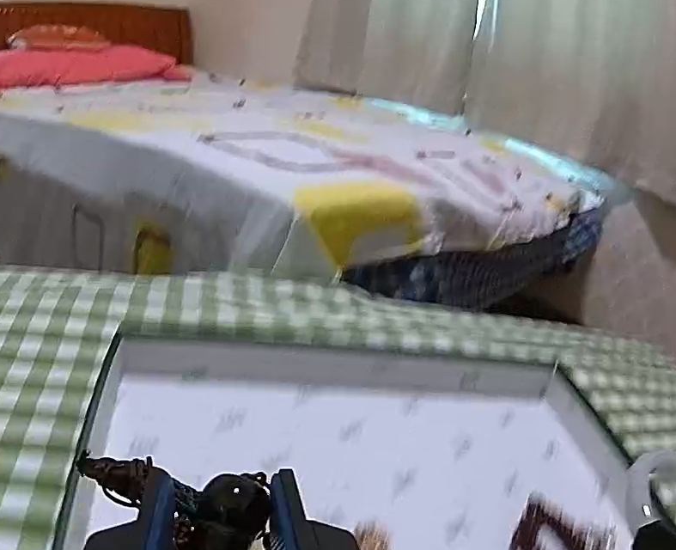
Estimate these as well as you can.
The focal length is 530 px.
Quick one: point <643, 99> nearer the lens than point <95, 394>?
no
Now find how far point <643, 99> is from point <348, 12>. Roughly is fine. Tell me briefly.
Just about 115 cm.
Report the depth value at point <98, 412>. Roughly is fine. Answer in a sentence.
It's about 24 cm away.
Tell me the distance from the viewpoint to point <33, 91>. Roughly is fine. Tell me briefly.
145 cm or so.
